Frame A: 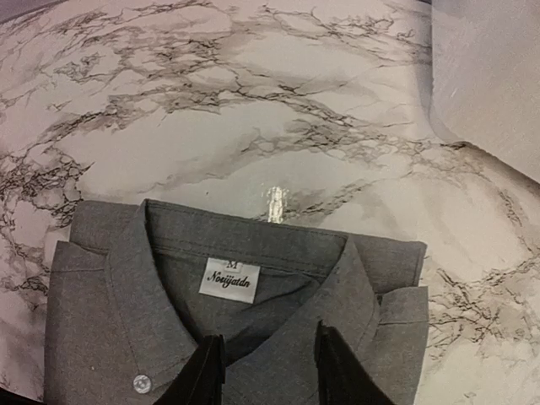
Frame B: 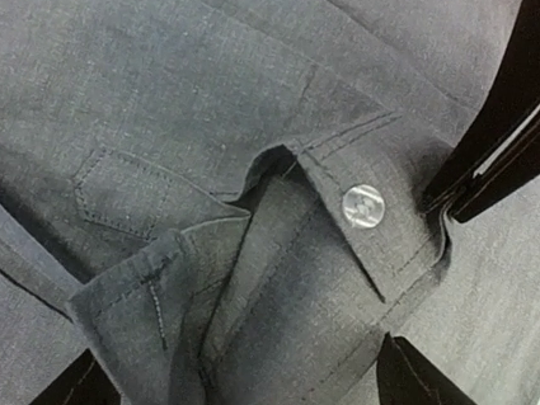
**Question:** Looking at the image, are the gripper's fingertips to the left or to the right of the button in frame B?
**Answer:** left

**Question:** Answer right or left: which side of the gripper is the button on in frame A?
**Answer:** left

